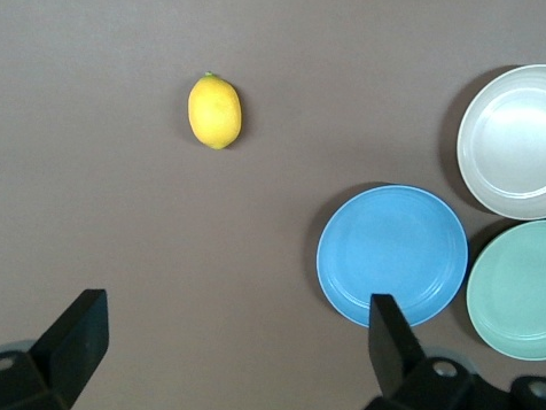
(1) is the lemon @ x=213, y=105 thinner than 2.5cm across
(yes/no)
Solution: no
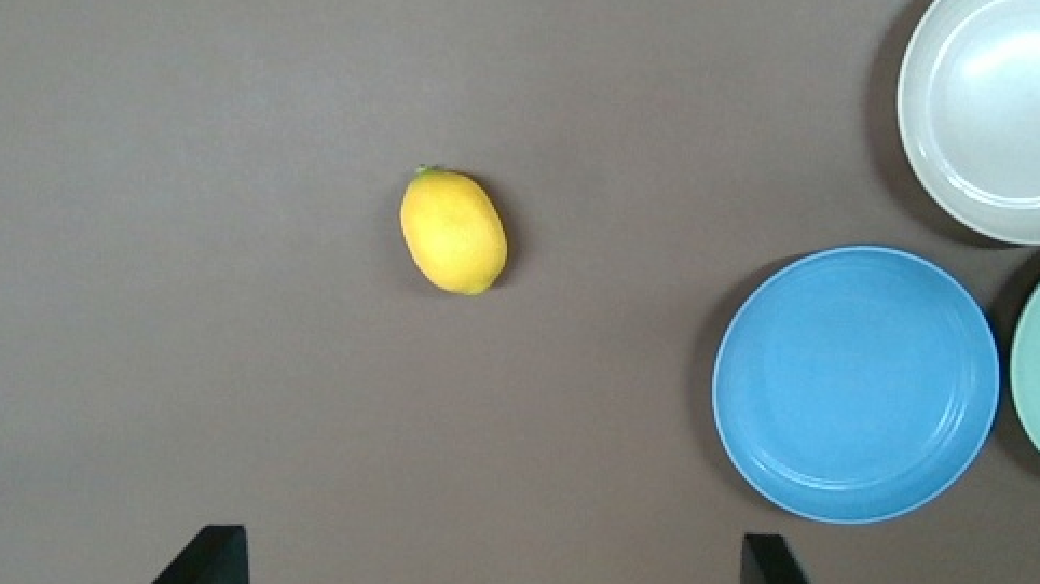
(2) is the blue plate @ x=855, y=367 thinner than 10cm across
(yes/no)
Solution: no
